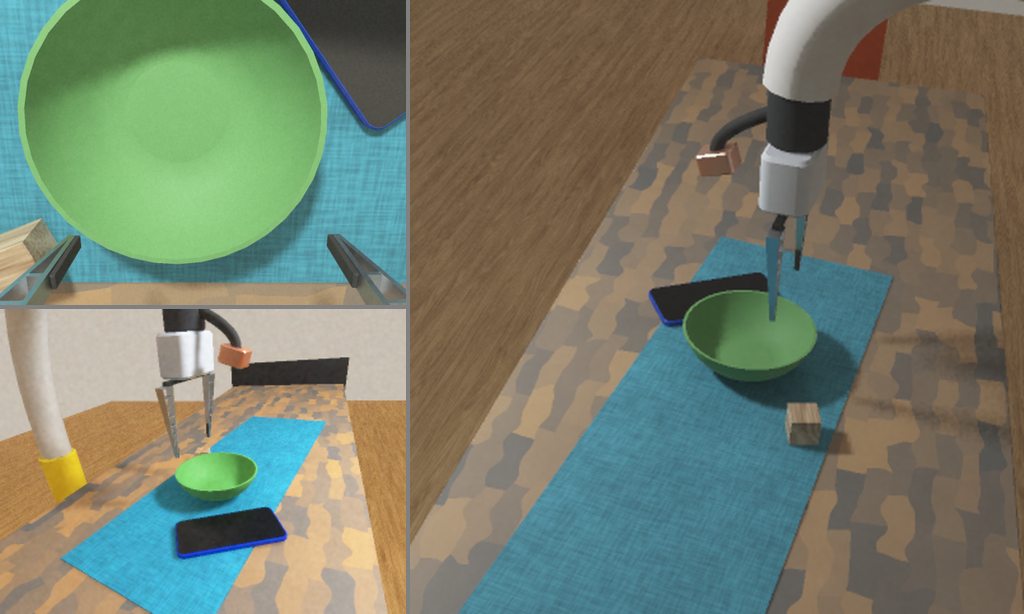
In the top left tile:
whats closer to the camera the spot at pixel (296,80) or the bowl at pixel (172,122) the spot at pixel (296,80)
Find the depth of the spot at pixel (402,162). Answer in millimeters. around 235 mm
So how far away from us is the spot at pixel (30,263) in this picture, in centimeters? around 21.7 cm
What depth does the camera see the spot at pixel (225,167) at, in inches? around 8.9 in
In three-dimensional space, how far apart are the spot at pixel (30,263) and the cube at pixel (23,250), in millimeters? around 9 mm
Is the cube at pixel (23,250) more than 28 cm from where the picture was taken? no
